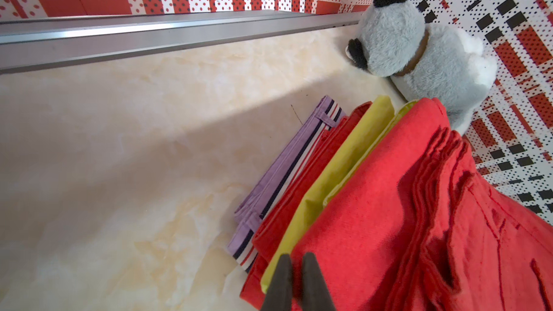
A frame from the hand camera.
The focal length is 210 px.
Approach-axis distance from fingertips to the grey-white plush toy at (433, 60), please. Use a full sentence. Projected onto the approach axis, the distance from the fingertips to the grey-white plush toy at (433, 60) comes to 28.3 centimetres.
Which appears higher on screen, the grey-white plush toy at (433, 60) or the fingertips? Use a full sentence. In the image, the grey-white plush toy at (433, 60) appears higher than the fingertips.
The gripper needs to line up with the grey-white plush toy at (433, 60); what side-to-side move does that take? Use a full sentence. The left/right gap between the gripper fingers and the grey-white plush toy at (433, 60) measures 22.0 centimetres to the right.
